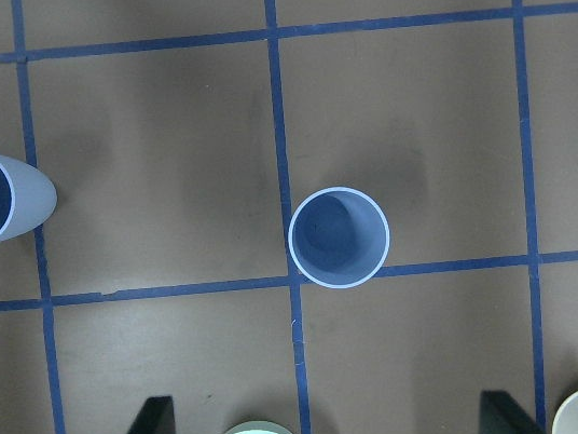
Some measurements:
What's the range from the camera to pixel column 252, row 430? About 47.1 cm
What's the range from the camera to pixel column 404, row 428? About 50.0 cm
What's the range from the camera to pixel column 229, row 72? About 48.1 cm
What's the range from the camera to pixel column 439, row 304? About 49.4 cm
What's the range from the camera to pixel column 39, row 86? About 48.1 cm
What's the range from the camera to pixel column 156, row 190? About 48.7 cm
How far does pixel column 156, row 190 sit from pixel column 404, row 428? About 34.1 cm
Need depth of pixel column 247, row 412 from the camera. About 49.9 cm
